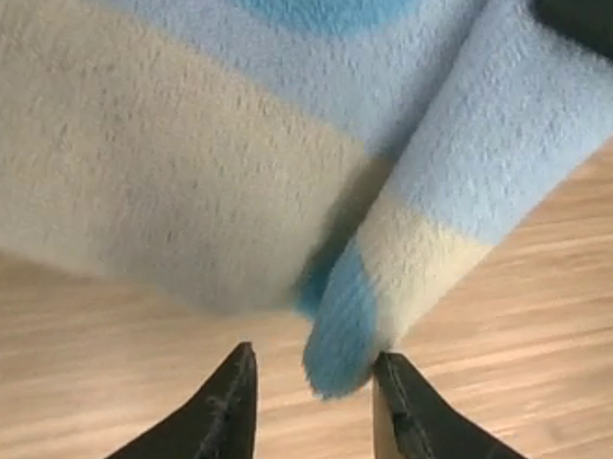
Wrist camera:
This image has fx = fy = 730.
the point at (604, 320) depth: 20.9 cm
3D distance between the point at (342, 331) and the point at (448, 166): 4.1 cm
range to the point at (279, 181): 14.9 cm
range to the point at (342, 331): 15.2 cm
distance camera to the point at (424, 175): 14.1 cm
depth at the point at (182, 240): 14.9 cm
